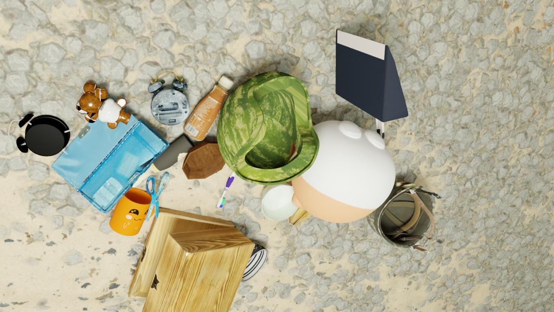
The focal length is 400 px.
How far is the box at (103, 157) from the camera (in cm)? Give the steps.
Edges: (142, 121), (78, 192)
Physical size ≈ 22.5 cm
Size in pixels = √((142 − 78)² + (192 − 121)²) = 96 px
Distance from the camera = focal length × physical size ÷ size in pixels = 400 × 22.5 ÷ 96 = 93.8 cm
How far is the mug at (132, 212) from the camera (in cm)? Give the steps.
Edges: (140, 189), (121, 234)
Physical size ≈ 12.7 cm
Size in pixels = √((140 − 121)² + (234 − 189)²) = 49 px
Distance from the camera = focal length × physical size ÷ size in pixels = 400 × 12.7 ÷ 49 = 103.7 cm
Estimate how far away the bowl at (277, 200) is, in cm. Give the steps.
Edges: (261, 207), (297, 207)
Physical size ≈ 10.5 cm
Size in pixels = 297 − 261 = 36 px
Distance from the camera = focal length × physical size ÷ size in pixels = 400 × 10.5 ÷ 36 = 116.7 cm
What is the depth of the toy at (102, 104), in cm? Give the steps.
Edges: (80, 97), (128, 122)
Physical size ≈ 12.0 cm
Size in pixels = √((128 − 80)² + (122 − 97)²) = 54 px
Distance from the camera = focal length × physical size ÷ size in pixels = 400 × 12.0 ÷ 54 = 88.9 cm
